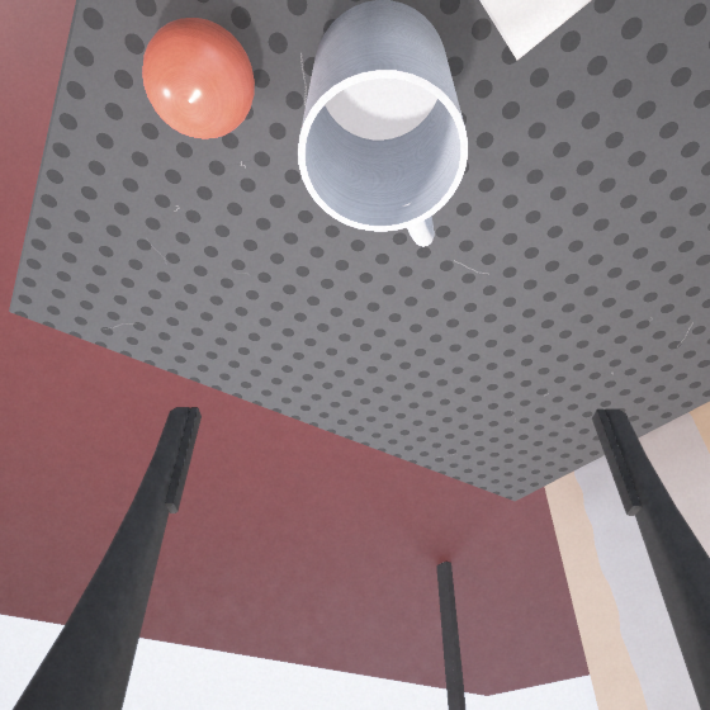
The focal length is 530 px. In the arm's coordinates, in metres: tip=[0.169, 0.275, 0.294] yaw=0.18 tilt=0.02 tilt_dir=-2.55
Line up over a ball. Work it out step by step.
Ball: at (198, 77)
Spot straight below the gripper: (383, 67)
Offset right in the picture ≈ -0.090 m
Offset up in the picture ≈ 0.012 m
Picture right, in the arm's axes = (cos(yaw), sin(yaw)) = (cos(0.18), sin(0.18)) = (0.984, 0.179)
Picture up, in the arm's axes = (-sin(yaw), cos(yaw)) = (-0.179, 0.984)
Move = offset right · picture right + offset up · picture up = -0.090 · (0.984, 0.179) + 0.012 · (-0.179, 0.984) = (-0.091, -0.004) m
Target = tip + move = (0.169, 0.275) + (-0.091, -0.004) = (0.078, 0.271) m
Distance to move = √((-0.091)² + (-0.004)²) = 0.091 m
Lined up before the move (within 0.02 m)? 0.091 ≥ 0.02, so no
